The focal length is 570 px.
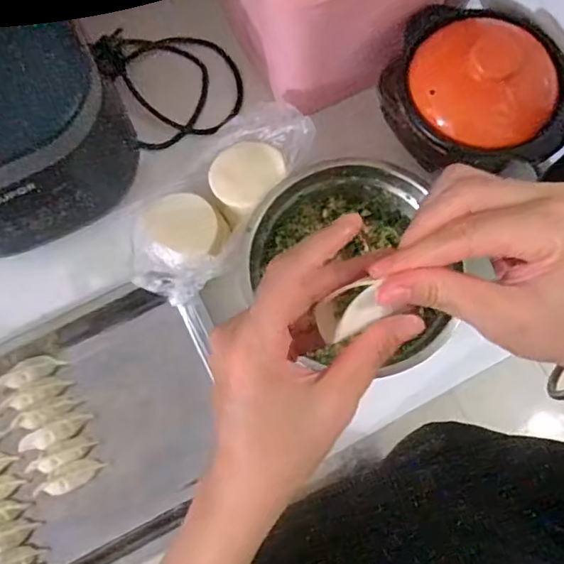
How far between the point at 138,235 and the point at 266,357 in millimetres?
383

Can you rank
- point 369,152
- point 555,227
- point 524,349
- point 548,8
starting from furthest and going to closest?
1. point 369,152
2. point 548,8
3. point 524,349
4. point 555,227

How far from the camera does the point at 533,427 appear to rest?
474 mm

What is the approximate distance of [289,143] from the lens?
60.6 cm

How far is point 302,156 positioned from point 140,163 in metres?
0.187

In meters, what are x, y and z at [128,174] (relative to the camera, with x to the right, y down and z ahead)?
(-0.172, -0.121, 0.635)

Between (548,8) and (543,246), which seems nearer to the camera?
(543,246)

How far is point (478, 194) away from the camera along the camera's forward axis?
0.852 ft

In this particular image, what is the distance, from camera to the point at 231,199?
60.2 centimetres

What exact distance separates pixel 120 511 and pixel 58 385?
0.149m

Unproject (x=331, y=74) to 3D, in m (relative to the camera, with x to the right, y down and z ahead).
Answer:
(0.054, -0.228, 0.620)

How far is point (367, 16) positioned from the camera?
1.897ft

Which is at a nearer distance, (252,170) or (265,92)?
(252,170)

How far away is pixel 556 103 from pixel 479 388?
28.8cm

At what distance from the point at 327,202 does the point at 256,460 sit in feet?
1.307

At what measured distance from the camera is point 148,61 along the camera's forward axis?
69.2 centimetres

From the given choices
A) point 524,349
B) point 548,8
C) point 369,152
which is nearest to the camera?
point 524,349

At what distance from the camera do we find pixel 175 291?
58.8 centimetres

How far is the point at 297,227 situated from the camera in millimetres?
626

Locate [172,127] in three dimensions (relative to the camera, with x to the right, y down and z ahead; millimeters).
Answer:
(-130, -182, 669)

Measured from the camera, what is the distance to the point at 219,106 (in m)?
0.690

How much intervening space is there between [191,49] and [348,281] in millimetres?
539

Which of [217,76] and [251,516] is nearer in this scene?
[251,516]
